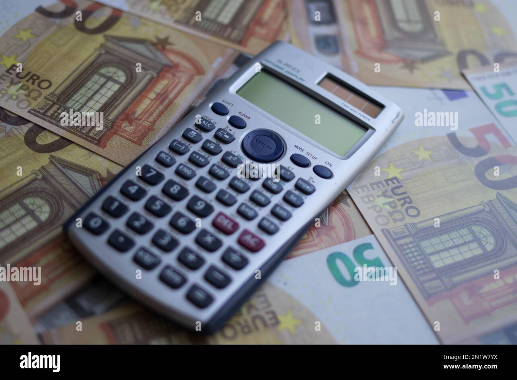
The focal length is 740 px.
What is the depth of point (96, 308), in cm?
33.4
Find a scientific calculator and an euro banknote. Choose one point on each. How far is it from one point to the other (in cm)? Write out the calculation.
Scientific calculator: pixel (232, 187), depth ≈ 34.6 cm
Euro banknote: pixel (289, 306), depth ≈ 34.3 cm
Gap in the image plane ≈ 6.1 cm
Depth gap = 34.6 - 34.3 = 0.3 cm
Total distance = √(gap in the image plane² + depth gap²) = √(6.1² + 0.3²) = 6.1 cm
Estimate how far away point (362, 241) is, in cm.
36.6
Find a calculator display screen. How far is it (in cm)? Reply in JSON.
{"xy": [302, 113], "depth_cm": 38.0}
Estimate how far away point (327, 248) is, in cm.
36.0
